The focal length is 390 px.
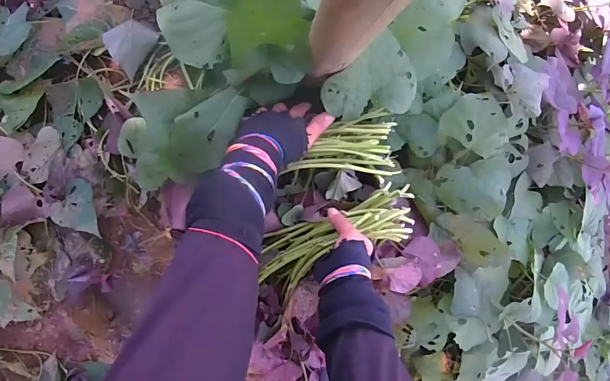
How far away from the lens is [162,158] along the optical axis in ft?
1.61

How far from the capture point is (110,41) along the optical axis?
1.908 ft

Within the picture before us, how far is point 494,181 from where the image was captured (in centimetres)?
52.5

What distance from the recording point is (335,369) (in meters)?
0.35

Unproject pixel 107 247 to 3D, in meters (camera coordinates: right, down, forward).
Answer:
(-0.410, 0.097, 0.712)

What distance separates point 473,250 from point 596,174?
0.30m

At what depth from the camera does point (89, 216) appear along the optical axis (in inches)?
24.93

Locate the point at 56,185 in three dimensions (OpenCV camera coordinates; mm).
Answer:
(-461, -34, 608)

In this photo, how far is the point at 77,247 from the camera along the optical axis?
671 mm

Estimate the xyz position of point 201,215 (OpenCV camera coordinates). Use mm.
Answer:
(-93, 20, 336)

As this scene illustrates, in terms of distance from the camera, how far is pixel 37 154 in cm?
59.3

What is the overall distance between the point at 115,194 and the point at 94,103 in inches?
7.00

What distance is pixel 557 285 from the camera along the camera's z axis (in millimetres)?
571

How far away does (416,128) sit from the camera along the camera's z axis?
0.56 metres
